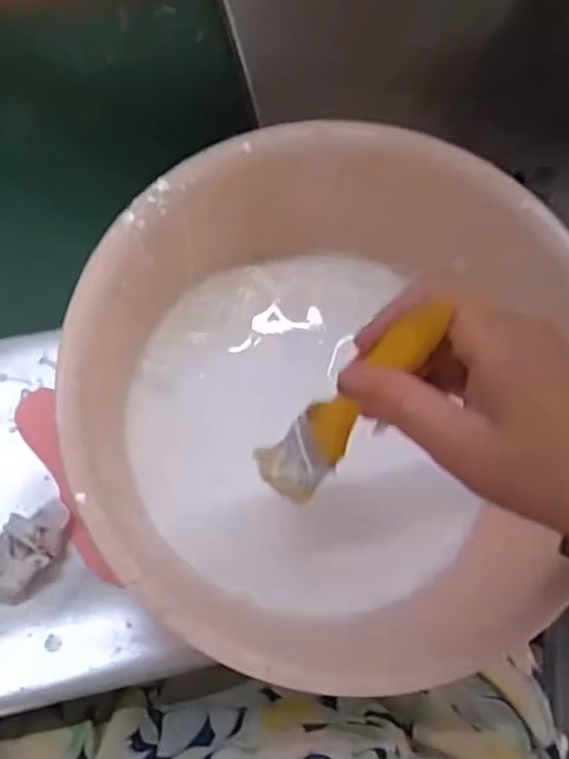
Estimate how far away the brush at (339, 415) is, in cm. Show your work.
Opposite edges: (266, 482), (452, 308)
True span parallel to the image plane ≈ 12.6 cm
Span in pixels = √((452 − 266)² + (482 − 308)²) = 255 px
Focal length ≈ 700 px
Depth = focal length × true span ÷ span in pixels = 700 × 12.6 ÷ 255 = 34.6 cm
